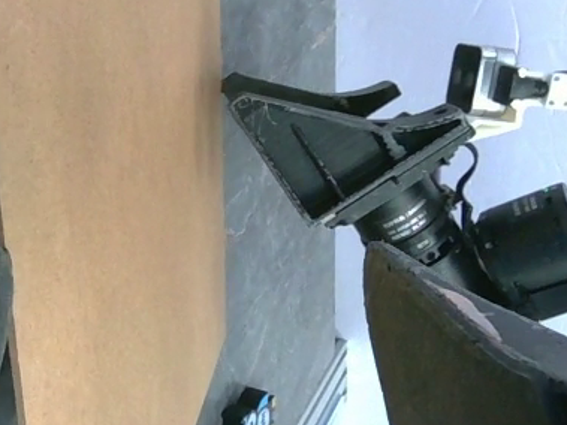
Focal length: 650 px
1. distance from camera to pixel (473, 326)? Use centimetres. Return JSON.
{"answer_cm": 9.9}
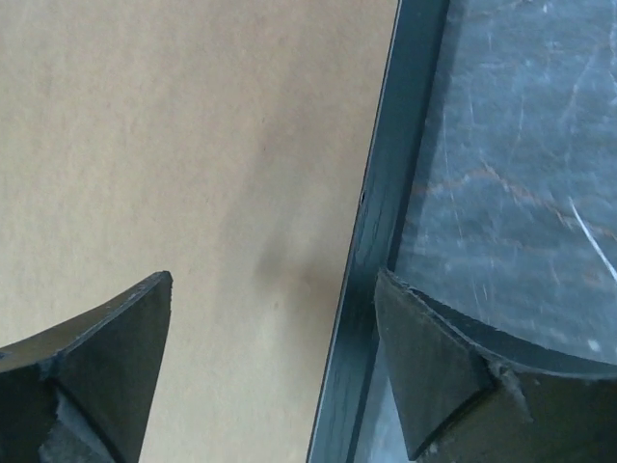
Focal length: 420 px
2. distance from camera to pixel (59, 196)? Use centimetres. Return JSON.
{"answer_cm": 24.2}
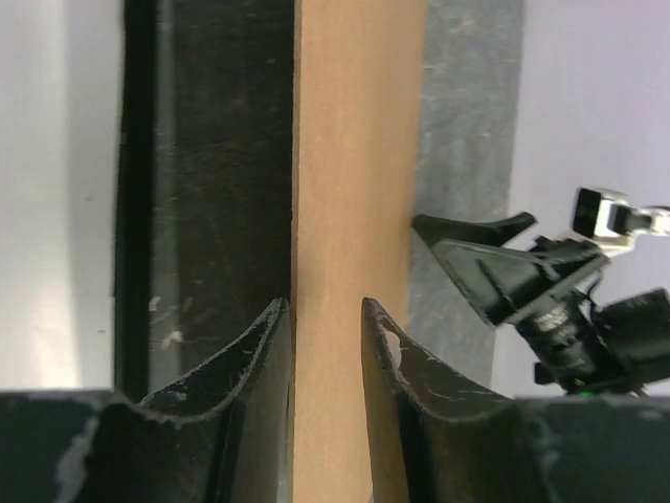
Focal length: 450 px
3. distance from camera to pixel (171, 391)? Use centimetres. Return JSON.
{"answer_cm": 7.7}
